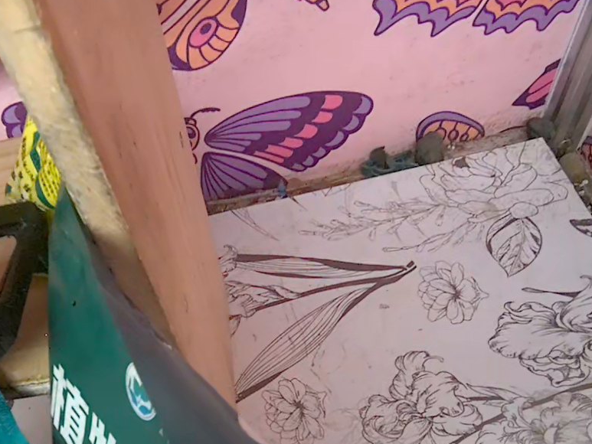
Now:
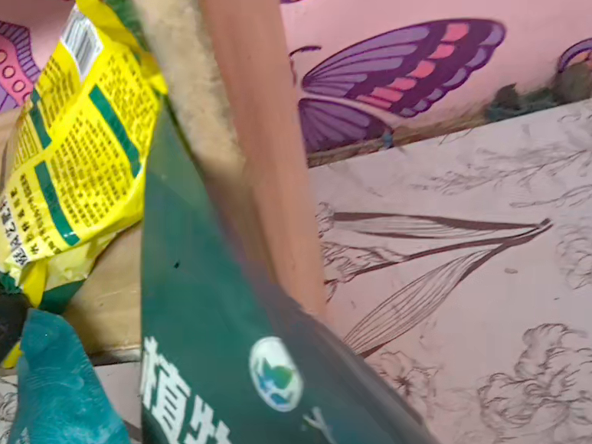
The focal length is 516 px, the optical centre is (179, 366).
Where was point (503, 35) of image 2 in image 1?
[371, 106]
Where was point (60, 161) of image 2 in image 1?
moved
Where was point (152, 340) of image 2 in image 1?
[59, 367]
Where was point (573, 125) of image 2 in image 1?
[430, 183]
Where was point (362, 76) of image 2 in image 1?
[257, 135]
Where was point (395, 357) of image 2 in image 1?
[291, 384]
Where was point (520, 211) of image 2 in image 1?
[390, 255]
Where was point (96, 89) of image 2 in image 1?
moved
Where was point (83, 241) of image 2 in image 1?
moved
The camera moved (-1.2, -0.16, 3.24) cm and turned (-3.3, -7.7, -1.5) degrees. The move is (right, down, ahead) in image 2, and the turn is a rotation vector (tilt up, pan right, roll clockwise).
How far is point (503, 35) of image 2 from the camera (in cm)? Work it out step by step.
Match in image 1: (371, 106)
Lens distortion: small, but non-square pixels can throw off triangulation
Estimated depth ≈ 46.0 cm
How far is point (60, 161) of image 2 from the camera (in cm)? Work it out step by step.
Match in image 1: it moved, so can't triangulate
Estimated depth ≈ 21.9 cm
